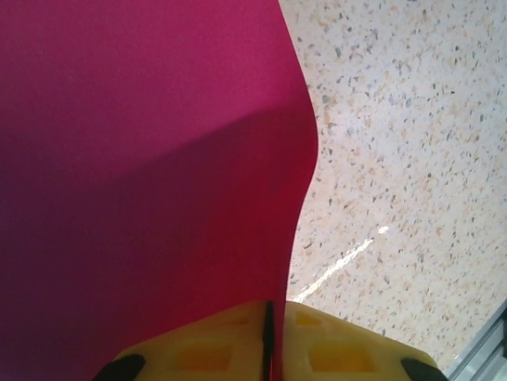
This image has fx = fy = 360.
[request] Along the approach direction, how far must the gripper still advance to reach the pink sheet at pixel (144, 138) in m? Tell me briefly.
[reply] About 0.02 m, forward only.
[request] Must the end effector translate rightward to align with the pink sheet?
[reply] nope
